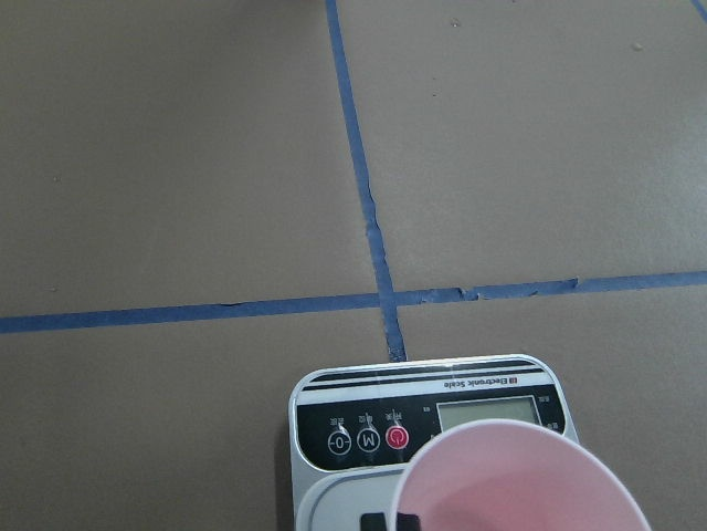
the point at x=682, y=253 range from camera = 37.0 cm
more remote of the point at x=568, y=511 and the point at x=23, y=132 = the point at x=23, y=132
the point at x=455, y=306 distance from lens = 32.8 cm
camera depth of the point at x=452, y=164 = 39.1 cm
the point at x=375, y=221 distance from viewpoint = 35.5 cm
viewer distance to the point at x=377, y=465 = 25.3 cm
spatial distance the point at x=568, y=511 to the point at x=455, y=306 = 15.0 cm
